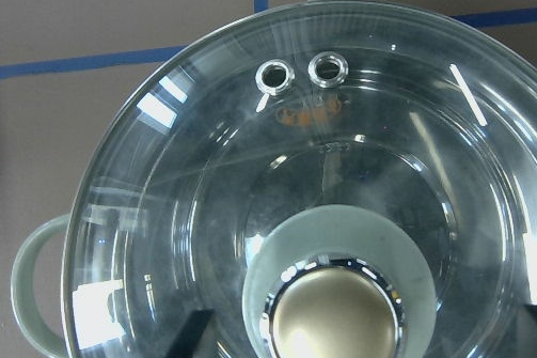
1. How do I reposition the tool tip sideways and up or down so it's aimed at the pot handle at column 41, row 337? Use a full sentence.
To aim the arm at the pot handle at column 41, row 337, jog it 0.145m left and 0.041m down.
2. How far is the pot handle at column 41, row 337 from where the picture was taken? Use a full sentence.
The pot handle at column 41, row 337 sits 0.227m from the camera.
